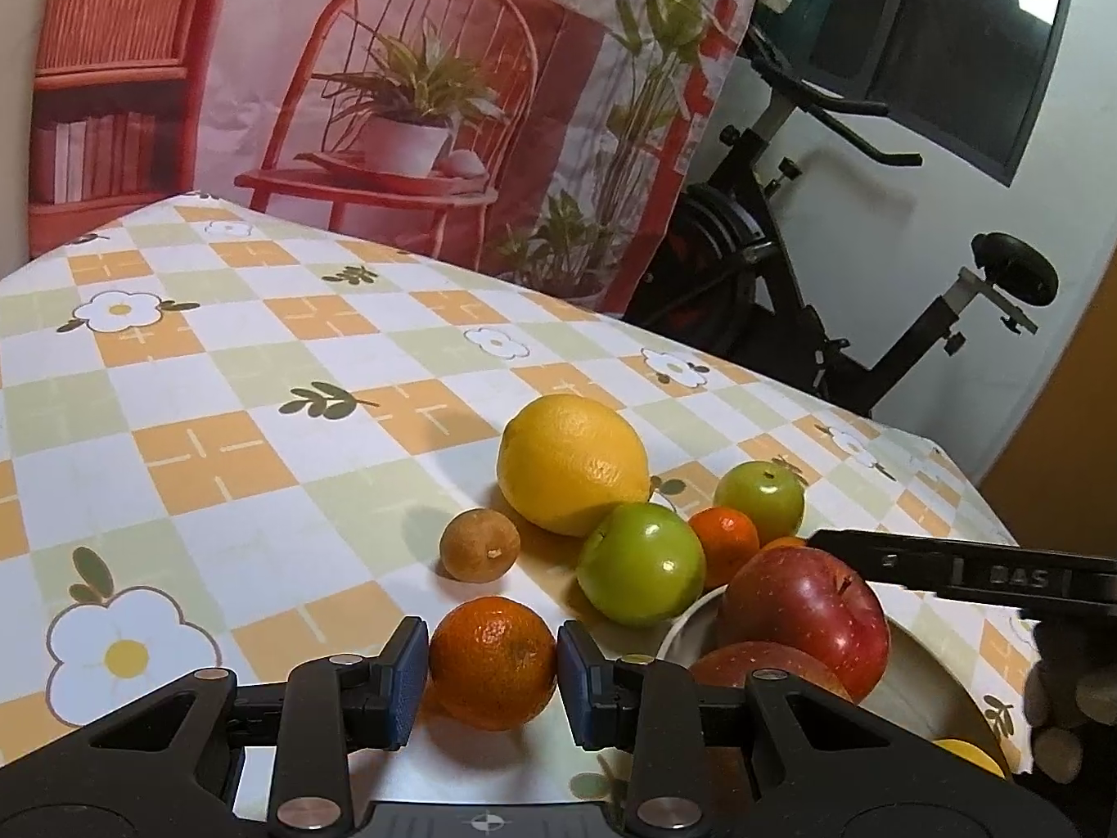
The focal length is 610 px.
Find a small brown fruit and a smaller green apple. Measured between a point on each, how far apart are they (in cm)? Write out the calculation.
Small brown fruit: at (480, 542), depth ≈ 21.2 cm
Smaller green apple: at (644, 561), depth ≈ 20.9 cm
Difference across the image ≈ 5.8 cm
Depth difference = 21.2 − 20.9 = 0.3 cm
Straight-line distance = √(difference across the image² + depth difference²) = √(5.8² + 0.3²) = 5.8 cm
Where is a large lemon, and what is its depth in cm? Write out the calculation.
Pixel: (571, 457)
Opposite edges: (507, 500), (630, 426)
Size in the image = √((630 − 507)² + (500 − 426)²) = 144 px
True size ≈ 5.9 cm
Distance = focal length × true size / size in the image = 610 × 5.9 / 144 = 25.0 cm
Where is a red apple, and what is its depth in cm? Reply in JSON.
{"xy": [803, 598], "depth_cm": 17.9}
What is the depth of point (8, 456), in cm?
19.6
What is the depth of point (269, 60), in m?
0.597
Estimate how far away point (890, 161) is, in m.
1.085
